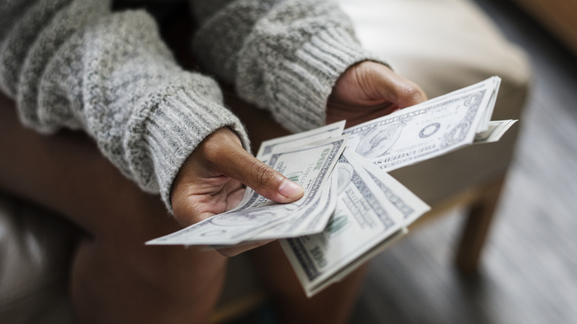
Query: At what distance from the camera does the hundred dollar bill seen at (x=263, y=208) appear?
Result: about 0.430 meters
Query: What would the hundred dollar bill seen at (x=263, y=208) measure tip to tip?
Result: about 0.145 meters
